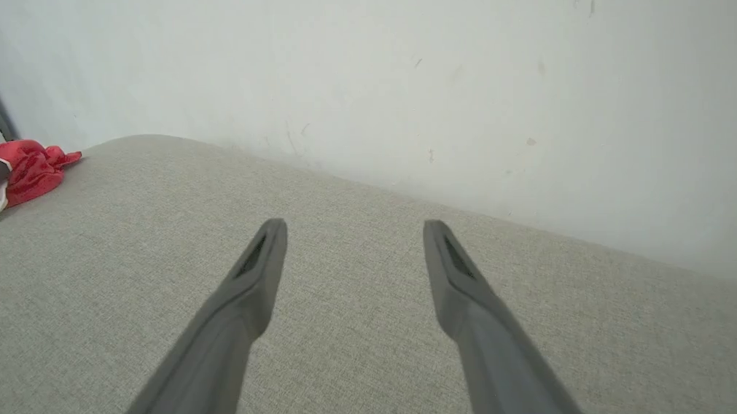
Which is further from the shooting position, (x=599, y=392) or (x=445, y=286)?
(x=599, y=392)

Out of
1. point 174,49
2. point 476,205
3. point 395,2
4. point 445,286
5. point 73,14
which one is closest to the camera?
point 445,286

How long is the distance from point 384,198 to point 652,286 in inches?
10.06

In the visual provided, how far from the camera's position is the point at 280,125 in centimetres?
63.0

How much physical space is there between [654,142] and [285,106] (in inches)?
19.91

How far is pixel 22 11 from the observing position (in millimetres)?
861

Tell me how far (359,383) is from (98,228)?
299 mm

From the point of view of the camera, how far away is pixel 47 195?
408 millimetres

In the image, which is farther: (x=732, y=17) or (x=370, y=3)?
(x=370, y=3)

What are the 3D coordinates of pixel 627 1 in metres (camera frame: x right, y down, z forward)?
(0.242, -0.191, 0.323)

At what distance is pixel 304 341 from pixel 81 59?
1015mm

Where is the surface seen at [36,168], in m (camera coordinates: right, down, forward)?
(-0.395, -0.046, 0.402)

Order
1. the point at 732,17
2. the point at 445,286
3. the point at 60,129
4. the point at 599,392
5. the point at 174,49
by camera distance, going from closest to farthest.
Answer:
the point at 445,286
the point at 599,392
the point at 732,17
the point at 174,49
the point at 60,129

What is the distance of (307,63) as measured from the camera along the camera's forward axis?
0.529 meters

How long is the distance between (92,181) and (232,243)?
25.6 centimetres

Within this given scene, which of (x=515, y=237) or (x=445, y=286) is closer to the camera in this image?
(x=445, y=286)

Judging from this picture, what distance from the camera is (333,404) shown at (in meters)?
0.206

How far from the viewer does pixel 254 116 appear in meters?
0.652

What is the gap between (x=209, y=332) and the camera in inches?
2.80

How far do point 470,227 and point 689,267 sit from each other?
0.940 ft

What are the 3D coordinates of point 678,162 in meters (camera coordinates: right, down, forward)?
(0.325, -0.046, 0.376)

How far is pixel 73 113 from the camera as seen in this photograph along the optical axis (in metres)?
1.016

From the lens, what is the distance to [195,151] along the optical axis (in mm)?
528
